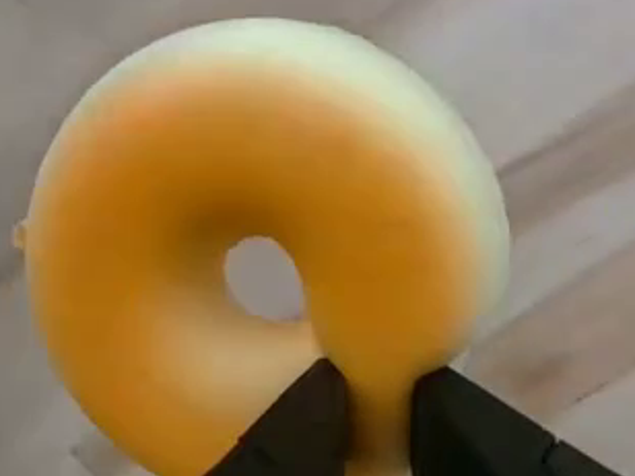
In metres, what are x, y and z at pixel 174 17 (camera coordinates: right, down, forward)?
(-0.037, -0.057, 0.175)

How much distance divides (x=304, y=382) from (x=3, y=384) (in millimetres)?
141

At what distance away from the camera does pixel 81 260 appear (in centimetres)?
9.6

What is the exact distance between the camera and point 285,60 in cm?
8.6

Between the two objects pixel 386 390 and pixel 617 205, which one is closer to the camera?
pixel 386 390

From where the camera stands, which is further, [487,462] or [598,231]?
[598,231]

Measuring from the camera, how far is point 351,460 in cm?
9.5

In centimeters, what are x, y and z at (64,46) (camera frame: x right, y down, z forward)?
(-6.5, -4.9, 17.4)

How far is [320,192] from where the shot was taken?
3.40 inches

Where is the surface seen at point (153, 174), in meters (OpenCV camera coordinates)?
(-0.022, -0.009, 0.091)

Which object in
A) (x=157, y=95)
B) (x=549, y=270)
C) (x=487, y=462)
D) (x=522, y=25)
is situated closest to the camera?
(x=487, y=462)

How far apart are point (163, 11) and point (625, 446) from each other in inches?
7.99

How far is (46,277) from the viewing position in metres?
0.098

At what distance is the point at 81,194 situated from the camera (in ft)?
0.307

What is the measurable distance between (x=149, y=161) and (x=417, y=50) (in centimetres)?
11.3

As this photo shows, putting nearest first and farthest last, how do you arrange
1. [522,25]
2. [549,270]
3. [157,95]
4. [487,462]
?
[487,462] → [157,95] → [522,25] → [549,270]

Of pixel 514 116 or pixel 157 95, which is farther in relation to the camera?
pixel 514 116

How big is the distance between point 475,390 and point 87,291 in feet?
0.186

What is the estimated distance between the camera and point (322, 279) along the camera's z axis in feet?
0.295

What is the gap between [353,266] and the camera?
3.47 inches

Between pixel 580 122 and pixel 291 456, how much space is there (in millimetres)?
158

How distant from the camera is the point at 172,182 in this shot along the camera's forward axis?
9.2 cm

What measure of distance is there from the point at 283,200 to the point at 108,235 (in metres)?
0.026
